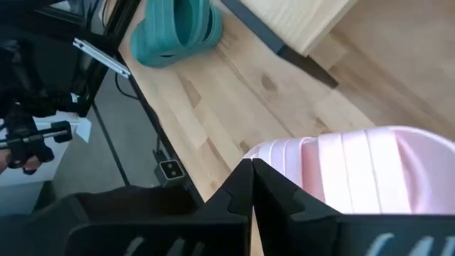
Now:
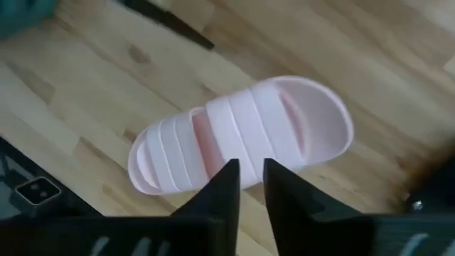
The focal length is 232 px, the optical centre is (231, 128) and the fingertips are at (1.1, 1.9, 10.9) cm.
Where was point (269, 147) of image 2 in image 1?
[374, 191]
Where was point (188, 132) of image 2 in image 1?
[295, 156]
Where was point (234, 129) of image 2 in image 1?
[341, 165]
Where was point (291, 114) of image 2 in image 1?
[408, 168]
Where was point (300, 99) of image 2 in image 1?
[423, 155]
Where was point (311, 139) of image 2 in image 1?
[428, 197]
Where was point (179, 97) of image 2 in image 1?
[293, 124]
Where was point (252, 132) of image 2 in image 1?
[358, 173]
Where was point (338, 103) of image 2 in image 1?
out of view
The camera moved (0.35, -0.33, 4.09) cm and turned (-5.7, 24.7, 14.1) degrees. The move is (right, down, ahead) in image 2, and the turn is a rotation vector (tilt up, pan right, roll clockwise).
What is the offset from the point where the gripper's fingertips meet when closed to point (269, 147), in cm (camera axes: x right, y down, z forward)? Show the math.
Same point in image 1: (374, 191)
Lens distortion: small
Corrected for the turn = (374, 191) rotated by (5.7, -24.7, -14.1) degrees = (265, 140)
Disparity in y = 140 - 147 = -7 px, too small to triangulate
Depth by eye ~ 21.9 cm
Right of the camera = (x - centre x) * depth / focal length = (269 - 231) * 21.9 / 232 = 3.6 cm
Down from the camera = (y - centre y) * depth / focal length = (147 - 128) * 21.9 / 232 = 1.8 cm
Offset = (right, down, depth) - fingertips = (3.6, 1.8, 21.9) - (1.1, 1.9, 10.9) = (2.5, -0.1, 11.0) cm
Would closing now pinch that exact spot? no
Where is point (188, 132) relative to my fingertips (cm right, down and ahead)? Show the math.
Same point in image 1: (295, 156)
Lens distortion: small
Corrected for the turn = (295, 156) rotated by (5.7, -24.7, -14.1) degrees = (196, 129)
Disparity in x = 196 - 188 = 8 px, too small to triangulate
Depth by eye ~ 26.5 cm
Right of the camera = (x - centre x) * depth / focal length = (188 - 231) * 26.5 / 232 = -4.9 cm
Down from the camera = (y - centre y) * depth / focal length = (132 - 128) * 26.5 / 232 = 0.5 cm
Offset = (right, down, depth) - fingertips = (-4.9, 0.5, 26.5) - (1.1, 1.9, 10.9) = (-6.0, -1.4, 15.6) cm
Would closing now pinch that exact spot? no
